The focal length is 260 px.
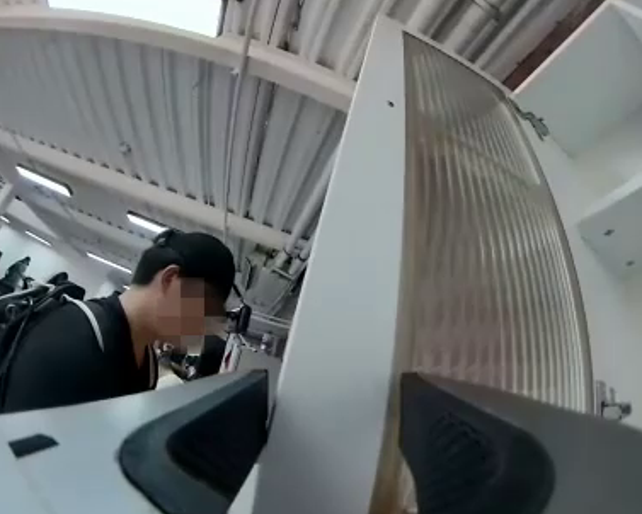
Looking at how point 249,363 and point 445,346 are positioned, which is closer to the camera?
point 445,346

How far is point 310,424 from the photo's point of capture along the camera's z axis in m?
0.090

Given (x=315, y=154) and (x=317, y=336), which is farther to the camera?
(x=315, y=154)

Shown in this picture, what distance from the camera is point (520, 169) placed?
0.676 feet

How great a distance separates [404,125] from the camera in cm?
15.3

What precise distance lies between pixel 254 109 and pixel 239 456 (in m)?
2.004

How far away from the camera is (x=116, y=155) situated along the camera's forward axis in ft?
7.940

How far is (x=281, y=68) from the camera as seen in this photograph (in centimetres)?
116.4

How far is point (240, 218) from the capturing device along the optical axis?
3006mm

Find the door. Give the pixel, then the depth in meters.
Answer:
(341, 332), 0.104 meters

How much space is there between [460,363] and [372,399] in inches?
2.00

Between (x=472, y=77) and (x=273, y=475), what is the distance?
485 millimetres

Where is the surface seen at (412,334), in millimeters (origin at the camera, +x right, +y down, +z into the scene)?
(42, 35, 111)

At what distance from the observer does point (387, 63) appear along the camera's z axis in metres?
0.190

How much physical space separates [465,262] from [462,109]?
16.3 cm

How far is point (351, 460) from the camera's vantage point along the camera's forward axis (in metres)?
0.085

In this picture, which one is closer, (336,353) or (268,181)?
(336,353)

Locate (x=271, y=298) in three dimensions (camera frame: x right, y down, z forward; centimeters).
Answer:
(-76.4, 64.6, 392.2)
